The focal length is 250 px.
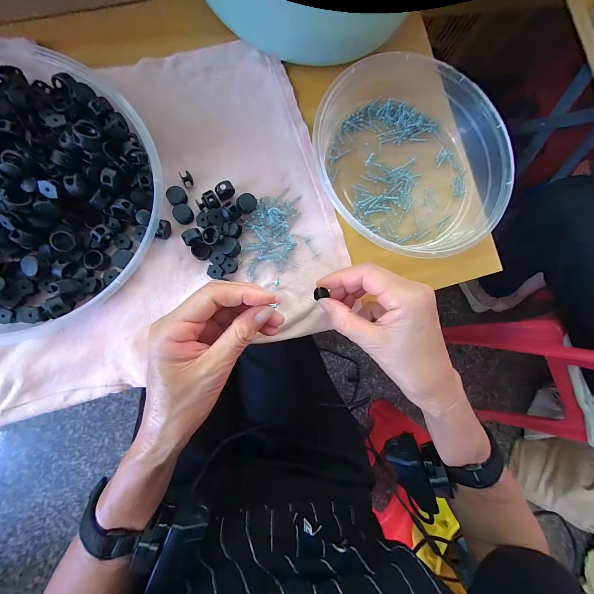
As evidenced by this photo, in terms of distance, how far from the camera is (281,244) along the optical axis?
0.824 ft

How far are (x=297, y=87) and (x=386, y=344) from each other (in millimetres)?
285

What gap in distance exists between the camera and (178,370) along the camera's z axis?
168mm

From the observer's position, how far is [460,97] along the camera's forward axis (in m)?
0.28

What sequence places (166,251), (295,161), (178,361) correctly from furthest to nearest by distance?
(295,161)
(166,251)
(178,361)

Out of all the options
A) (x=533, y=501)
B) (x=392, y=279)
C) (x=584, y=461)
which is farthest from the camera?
(x=533, y=501)

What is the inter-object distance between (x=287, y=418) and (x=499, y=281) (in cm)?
71.5

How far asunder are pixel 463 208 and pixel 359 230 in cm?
14.8

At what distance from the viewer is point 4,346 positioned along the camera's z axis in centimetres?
20.9

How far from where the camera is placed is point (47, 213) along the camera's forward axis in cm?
20.3

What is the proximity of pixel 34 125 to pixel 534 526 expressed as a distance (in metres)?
0.55

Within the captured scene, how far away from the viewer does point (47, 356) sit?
21.3 cm

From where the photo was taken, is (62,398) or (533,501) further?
(533,501)

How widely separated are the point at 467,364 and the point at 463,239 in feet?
2.61

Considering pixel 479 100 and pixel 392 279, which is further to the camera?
pixel 479 100

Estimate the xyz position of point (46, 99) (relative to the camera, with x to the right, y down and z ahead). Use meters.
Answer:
(-0.205, -0.161, 0.207)

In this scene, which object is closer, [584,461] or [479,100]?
[479,100]

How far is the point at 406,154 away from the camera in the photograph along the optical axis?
0.28 m

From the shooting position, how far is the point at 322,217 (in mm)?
262

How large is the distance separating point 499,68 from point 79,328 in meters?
1.65

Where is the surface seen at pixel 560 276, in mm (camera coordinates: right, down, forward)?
(529, -41, 507)

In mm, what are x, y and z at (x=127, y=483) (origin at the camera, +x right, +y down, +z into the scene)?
(-124, 137, 185)

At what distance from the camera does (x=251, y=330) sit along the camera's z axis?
189mm
